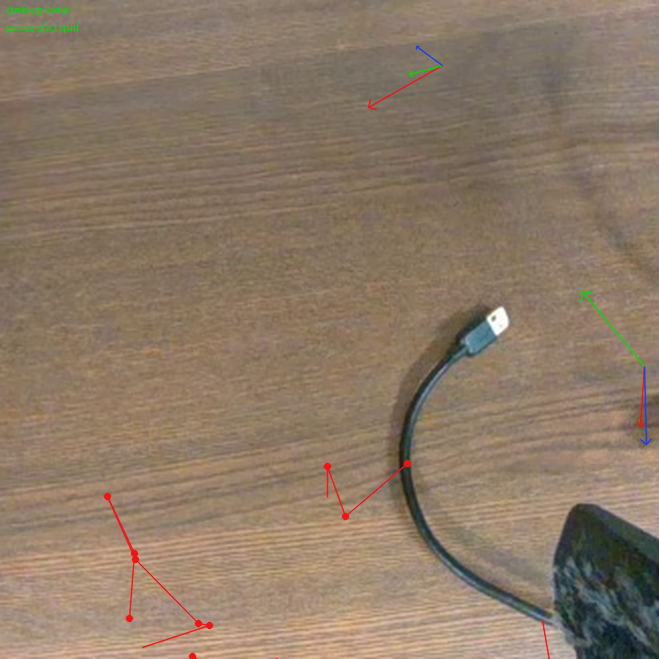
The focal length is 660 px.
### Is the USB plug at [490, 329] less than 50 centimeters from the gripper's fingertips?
yes

